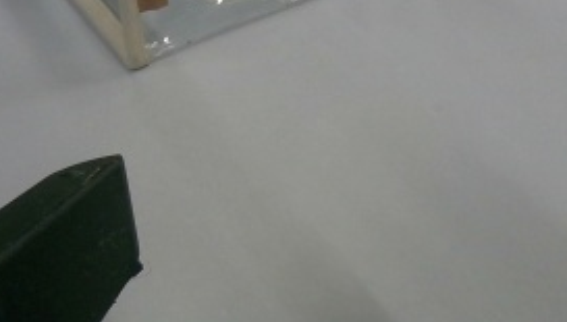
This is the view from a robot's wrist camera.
Looking through the camera, the surface at (470,50) is about twenty-four centimetres away.
The distance from the camera to the surface at (279,111) is twenty-two centimetres.
In camera coordinates, the surface at (254,293) has a depth of sixteen centimetres.
The distance between the lens and the surface at (557,65) is twenty-three centimetres.
As far as I can tell, the surface at (217,150) is twenty-one centimetres from the camera.
